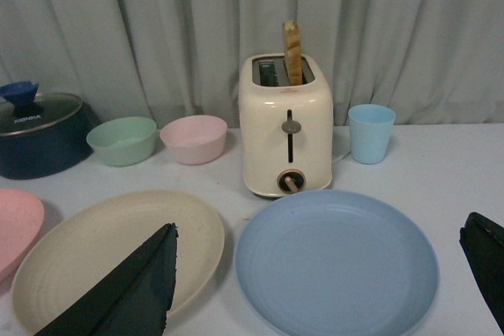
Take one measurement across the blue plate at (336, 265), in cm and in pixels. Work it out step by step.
True span ≈ 21.9 cm
Edges: (236, 270), (438, 270)
Span in pixels = 438 − 236 = 202 px
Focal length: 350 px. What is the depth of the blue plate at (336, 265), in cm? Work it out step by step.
Depth = focal length × true span / span in pixels = 350 × 21.9 / 202 = 37.9 cm
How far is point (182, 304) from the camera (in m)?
0.342
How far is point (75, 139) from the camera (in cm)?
62.2
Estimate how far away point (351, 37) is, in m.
0.624
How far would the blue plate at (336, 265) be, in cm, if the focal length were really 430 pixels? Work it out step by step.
Depth = focal length × true span / span in pixels = 430 × 21.9 / 202 = 46.6 cm
